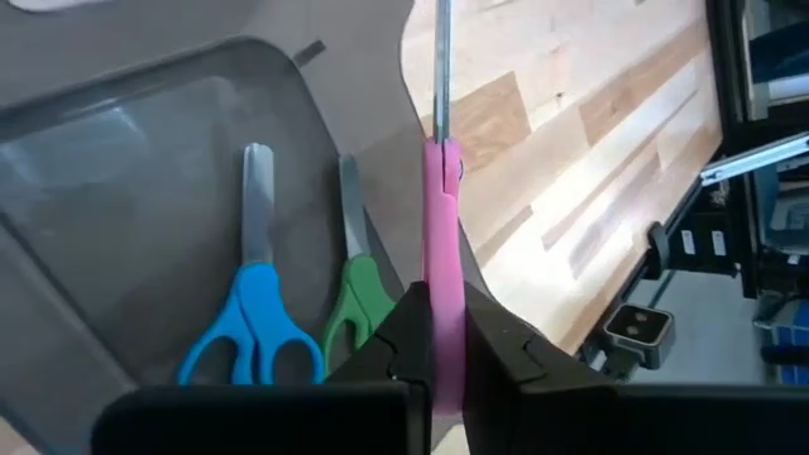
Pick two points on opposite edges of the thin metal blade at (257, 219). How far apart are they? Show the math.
Real span ≈ 4.9 cm
Endpoints: (257, 144), (257, 260)
Span in the image = 260 - 144 = 116 px
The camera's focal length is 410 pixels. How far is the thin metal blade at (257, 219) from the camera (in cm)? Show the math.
Distance from the camera = focal length × real span / span in the image = 410 × 4.9 / 116 = 17.3 cm
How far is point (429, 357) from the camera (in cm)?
6.8
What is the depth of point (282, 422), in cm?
3.5
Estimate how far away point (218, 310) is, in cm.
16.7
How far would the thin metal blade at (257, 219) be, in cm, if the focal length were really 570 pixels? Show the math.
Distance from the camera = focal length × real span / span in the image = 570 × 4.9 / 116 = 24.1 cm
